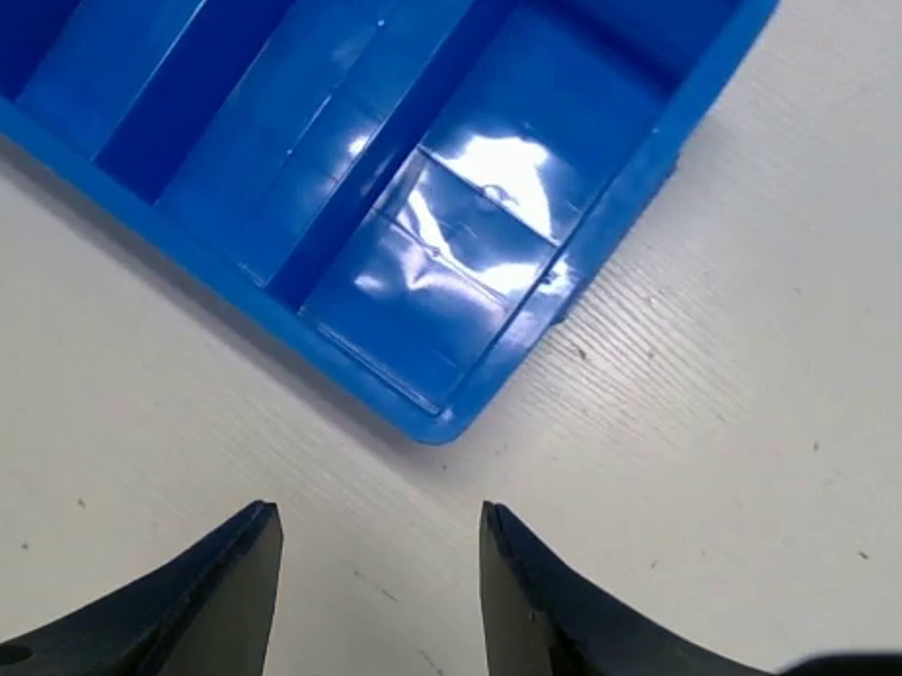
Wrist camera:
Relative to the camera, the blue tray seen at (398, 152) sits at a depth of thirty-three centimetres.
